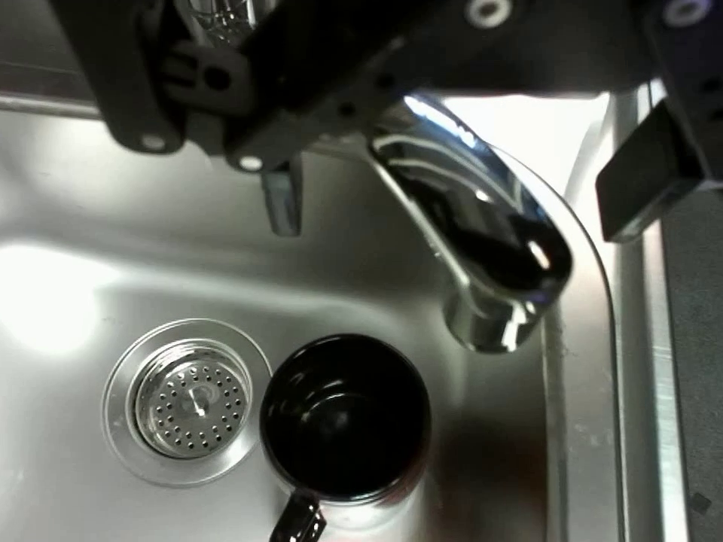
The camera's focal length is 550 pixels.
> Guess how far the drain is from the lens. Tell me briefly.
The depth of the drain is 367 millimetres.
